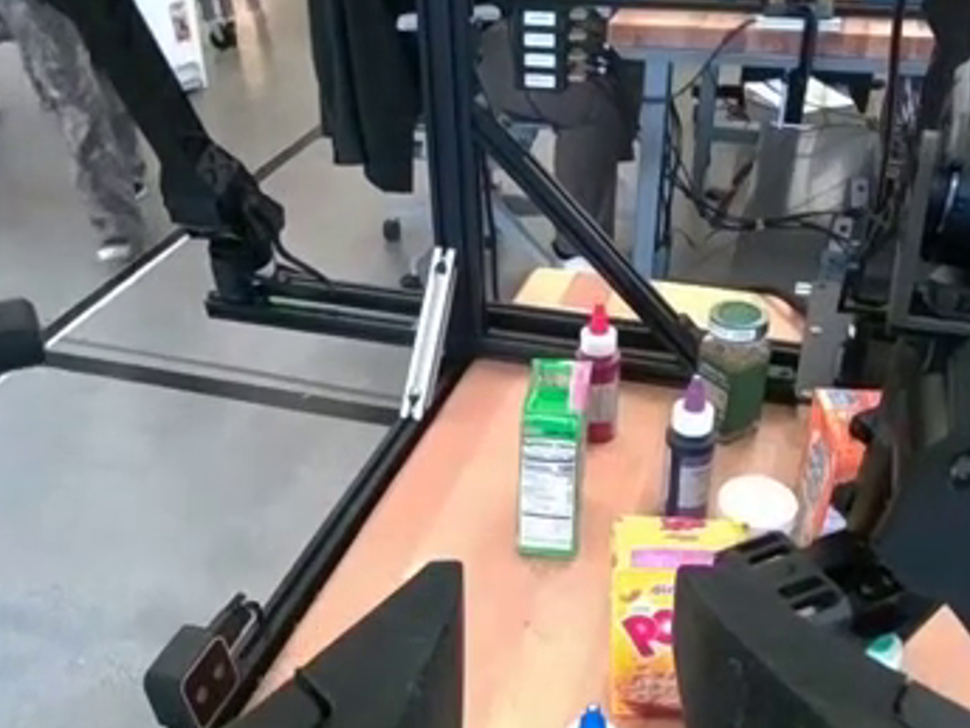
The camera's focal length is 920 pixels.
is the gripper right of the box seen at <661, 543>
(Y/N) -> N
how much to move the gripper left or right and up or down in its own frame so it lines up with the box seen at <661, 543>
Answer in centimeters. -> right by 7.6, down by 15.8
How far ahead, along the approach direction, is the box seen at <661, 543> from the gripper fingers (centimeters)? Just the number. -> 33.2
